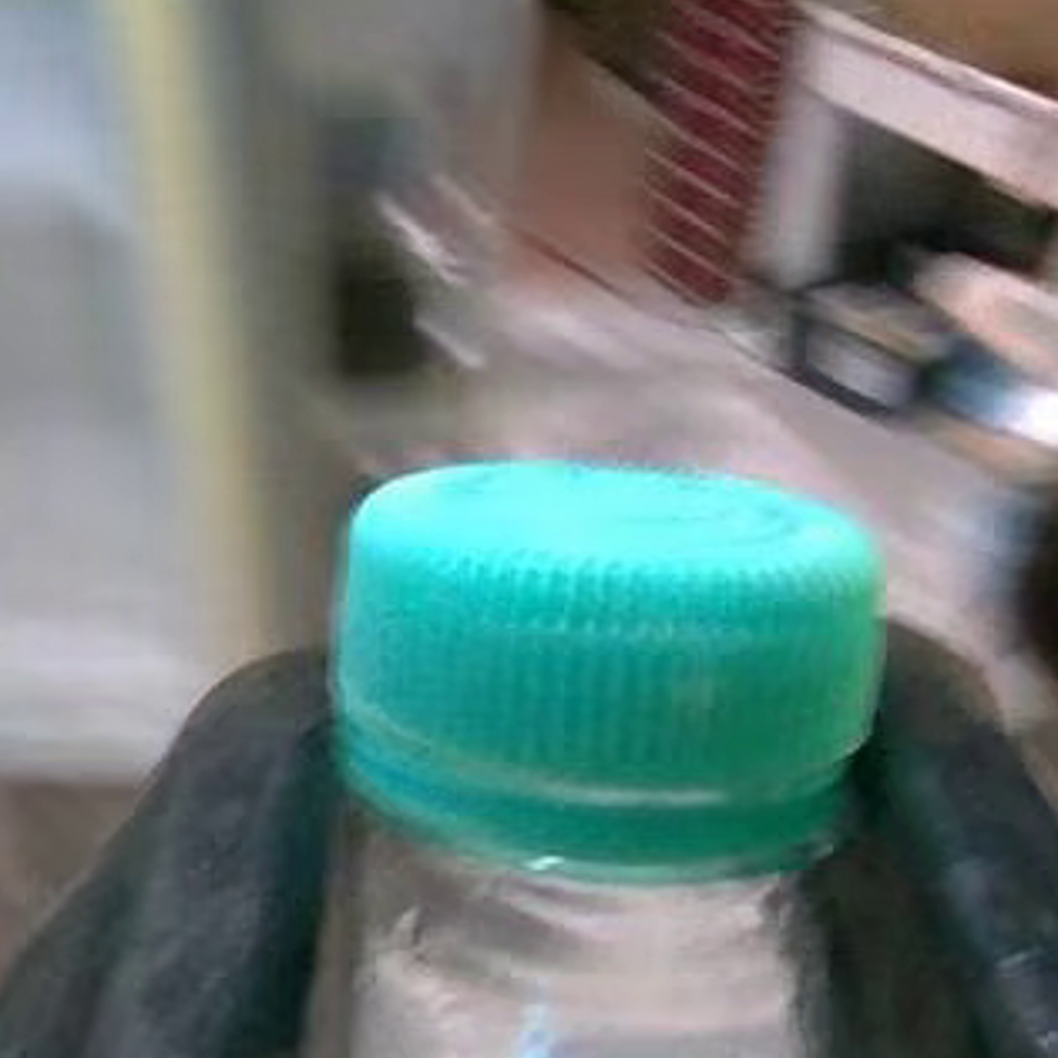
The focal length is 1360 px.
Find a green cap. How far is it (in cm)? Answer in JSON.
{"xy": [609, 666], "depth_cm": 6.7}
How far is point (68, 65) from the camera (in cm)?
61.8
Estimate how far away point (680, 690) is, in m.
0.067
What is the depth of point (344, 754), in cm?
7.6
